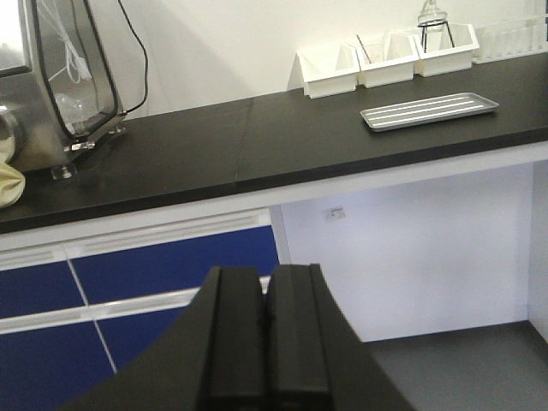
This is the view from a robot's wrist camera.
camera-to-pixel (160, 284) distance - 0.819 m
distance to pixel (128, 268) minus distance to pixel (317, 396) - 0.736 m
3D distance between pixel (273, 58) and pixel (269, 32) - 0.081 m
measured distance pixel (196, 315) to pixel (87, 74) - 1.211 m
